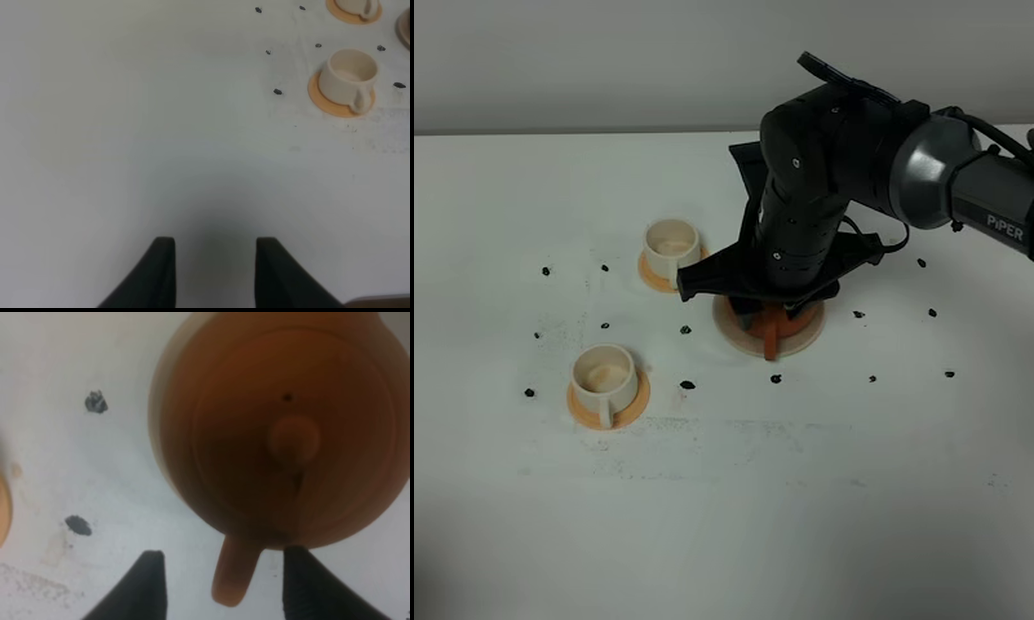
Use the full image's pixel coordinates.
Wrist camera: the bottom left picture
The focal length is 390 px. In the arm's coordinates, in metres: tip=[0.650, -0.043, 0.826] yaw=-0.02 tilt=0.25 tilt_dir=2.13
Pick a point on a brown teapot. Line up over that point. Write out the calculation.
Brown teapot: at (275, 434)
Going straight down, the gripper lands at: (217, 550)
Gap right in the picture: about 0.016 m
Gap up in the picture: about 0.041 m
Picture right, in the arm's axes = (cos(yaw), sin(yaw)) = (cos(-0.02), sin(-0.02)) = (1.000, -0.020)
Picture up, in the arm's axes = (-sin(yaw), cos(yaw)) = (0.020, 1.000)
Move = gap right * picture right + gap up * picture up = 0.016 * (1.000, -0.020) + 0.041 * (0.020, 1.000) = (0.017, 0.041) m
Target = tip + move = (0.650, -0.043) + (0.017, 0.041) = (0.667, -0.002) m
Length of the move = sqrt(0.017^2 + 0.041^2) = 0.044 m
Lined up already (within 0.02 m)? 0.044 >= 0.02, so no
